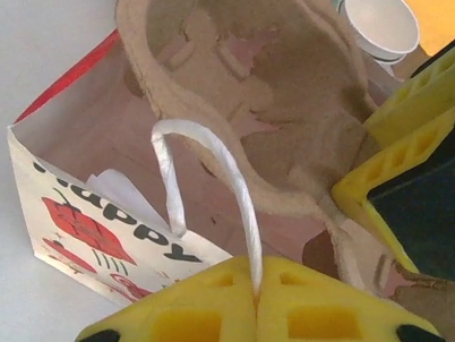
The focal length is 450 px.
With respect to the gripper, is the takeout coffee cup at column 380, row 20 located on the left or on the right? Should be right.
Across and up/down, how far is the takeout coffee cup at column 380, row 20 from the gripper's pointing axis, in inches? You'd move 4.9 in right and 1.4 in down.
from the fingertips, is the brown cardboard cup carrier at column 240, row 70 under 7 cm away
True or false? False.
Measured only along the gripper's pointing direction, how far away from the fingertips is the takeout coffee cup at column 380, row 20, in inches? Around 14.6 in forward.
